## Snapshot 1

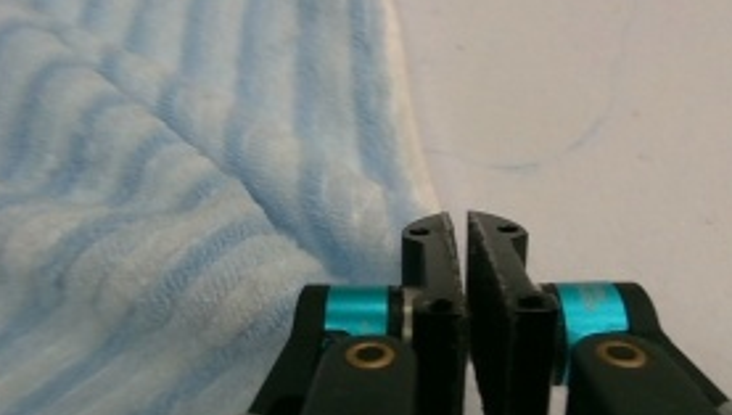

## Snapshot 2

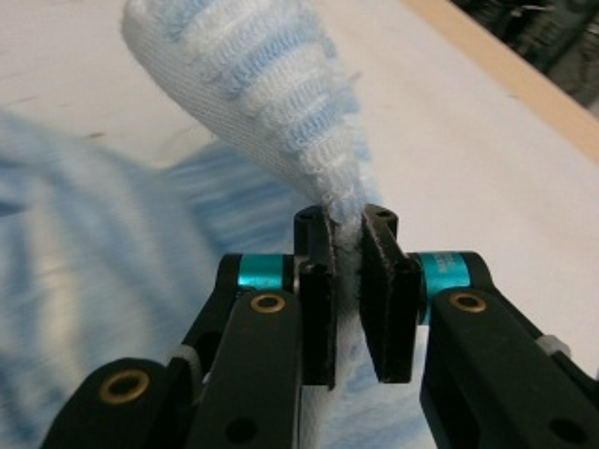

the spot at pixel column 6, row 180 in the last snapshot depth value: 181 millimetres.
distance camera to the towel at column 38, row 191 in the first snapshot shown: 149 millimetres.
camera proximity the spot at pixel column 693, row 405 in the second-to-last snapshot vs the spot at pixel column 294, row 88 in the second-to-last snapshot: The spot at pixel column 693, row 405 in the second-to-last snapshot.
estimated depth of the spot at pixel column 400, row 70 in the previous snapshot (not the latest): 176 millimetres.
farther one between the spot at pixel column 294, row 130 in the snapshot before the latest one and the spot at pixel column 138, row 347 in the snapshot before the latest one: The spot at pixel column 294, row 130 in the snapshot before the latest one.
